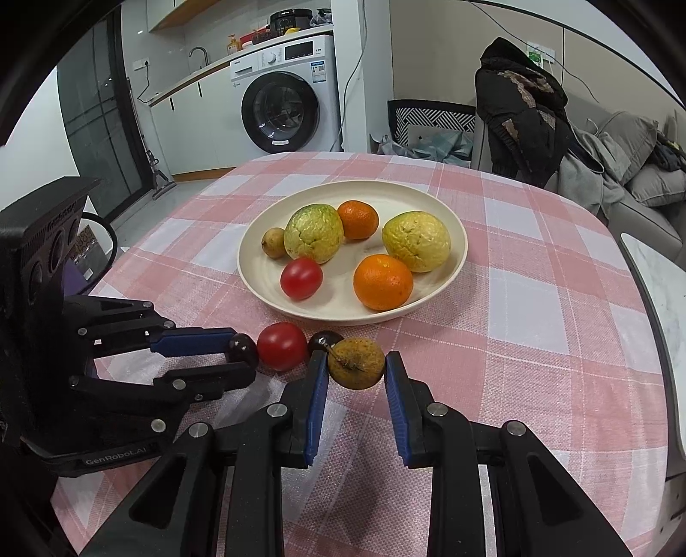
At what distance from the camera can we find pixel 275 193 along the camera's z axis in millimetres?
336

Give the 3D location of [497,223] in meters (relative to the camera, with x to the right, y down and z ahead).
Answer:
(0.160, -0.083, 0.258)

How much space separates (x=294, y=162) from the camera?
0.424 meters

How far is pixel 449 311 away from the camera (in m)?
0.183

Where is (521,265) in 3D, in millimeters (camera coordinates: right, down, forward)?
(156, -30, 211)

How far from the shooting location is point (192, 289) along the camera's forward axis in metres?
0.218

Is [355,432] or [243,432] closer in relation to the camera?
[243,432]

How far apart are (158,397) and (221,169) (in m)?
1.969

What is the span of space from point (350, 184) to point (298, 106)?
142.2 centimetres

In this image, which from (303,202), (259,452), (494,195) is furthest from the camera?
(494,195)

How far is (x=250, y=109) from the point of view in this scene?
40.73 inches

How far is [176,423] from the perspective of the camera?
0.091 meters

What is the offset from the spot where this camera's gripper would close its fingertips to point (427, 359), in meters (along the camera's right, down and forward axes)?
(0.044, 0.003, 0.029)

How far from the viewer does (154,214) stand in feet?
4.809

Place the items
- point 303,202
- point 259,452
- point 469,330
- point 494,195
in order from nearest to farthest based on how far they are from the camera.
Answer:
point 259,452, point 469,330, point 303,202, point 494,195

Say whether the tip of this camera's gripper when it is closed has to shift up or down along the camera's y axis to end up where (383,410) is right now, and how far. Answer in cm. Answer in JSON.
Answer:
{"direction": "down", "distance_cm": 2.9}

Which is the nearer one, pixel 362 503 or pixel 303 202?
pixel 362 503

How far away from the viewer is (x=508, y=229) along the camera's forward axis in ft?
0.816

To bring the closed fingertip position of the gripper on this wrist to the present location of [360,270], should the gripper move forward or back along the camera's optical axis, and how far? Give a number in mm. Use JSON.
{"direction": "forward", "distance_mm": 44}

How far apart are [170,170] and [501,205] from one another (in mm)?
2567

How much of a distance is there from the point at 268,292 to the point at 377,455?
0.456ft

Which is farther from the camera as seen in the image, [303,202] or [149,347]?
[303,202]

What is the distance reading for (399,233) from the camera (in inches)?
7.05

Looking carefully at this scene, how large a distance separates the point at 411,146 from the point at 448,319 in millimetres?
1567

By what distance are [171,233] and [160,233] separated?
0.031 m

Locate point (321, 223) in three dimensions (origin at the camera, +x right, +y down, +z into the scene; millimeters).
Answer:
(-25, -54, 188)

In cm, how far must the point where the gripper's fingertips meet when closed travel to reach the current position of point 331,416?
3.6
